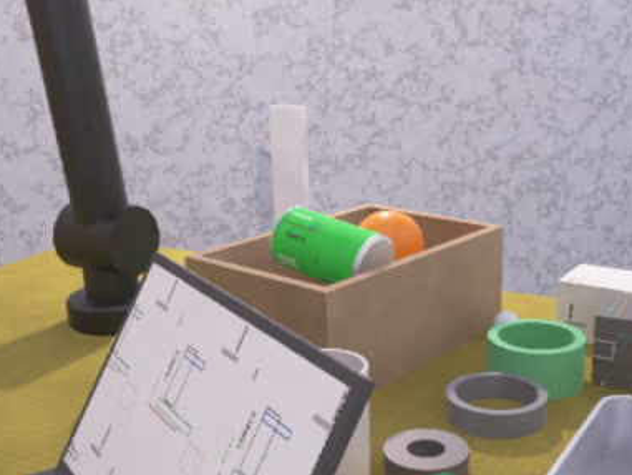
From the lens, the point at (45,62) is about ninety-nine centimetres away.
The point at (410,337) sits ninety-three centimetres from the camera.
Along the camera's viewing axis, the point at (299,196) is two hundred eighty-one centimetres out.
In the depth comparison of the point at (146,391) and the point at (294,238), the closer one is the point at (146,391).
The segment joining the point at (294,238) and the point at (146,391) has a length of thirty-one centimetres.
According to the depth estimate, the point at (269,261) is one hundred three centimetres from the camera.
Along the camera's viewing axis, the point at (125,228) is one hundred six centimetres out.
